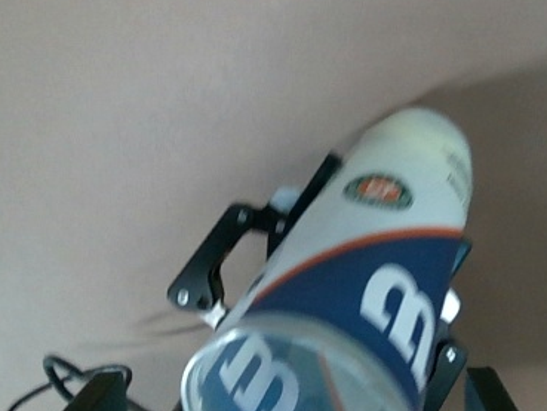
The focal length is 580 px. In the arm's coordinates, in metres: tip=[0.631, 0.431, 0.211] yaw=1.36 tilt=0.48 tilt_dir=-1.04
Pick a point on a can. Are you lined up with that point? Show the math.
Can: at (368, 272)
Going straight down, the gripper lands at: (303, 366)
Gap right in the picture ≈ 0.013 m
Gap up in the picture ≈ 0.022 m
Picture right, in the arm's axes = (cos(yaw), sin(yaw)) = (cos(1.36), sin(1.36)) = (0.209, 0.978)
Picture up, in the arm's axes = (-sin(yaw), cos(yaw)) = (-0.978, 0.209)
Move = gap right × picture right + gap up × picture up = 0.013 × (0.209, 0.978) + 0.022 × (-0.978, 0.209) = (-0.019, 0.017) m
Goal = tip + move = (0.631, 0.431) + (-0.019, 0.017) = (0.612, 0.448) m
Length of the move = √((-0.019)² + 0.017²) = 0.025 m
Lined up (within 0.02 m)? 0.025 ≥ 0.02, so no
